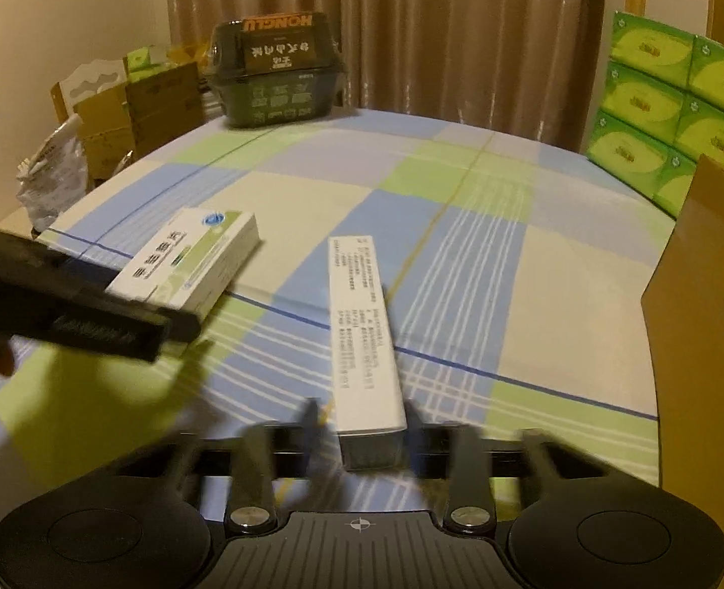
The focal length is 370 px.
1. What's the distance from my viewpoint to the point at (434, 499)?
140 mm
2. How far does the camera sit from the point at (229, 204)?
325 mm
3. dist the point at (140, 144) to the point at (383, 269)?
1022 mm
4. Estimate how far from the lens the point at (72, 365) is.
186 mm
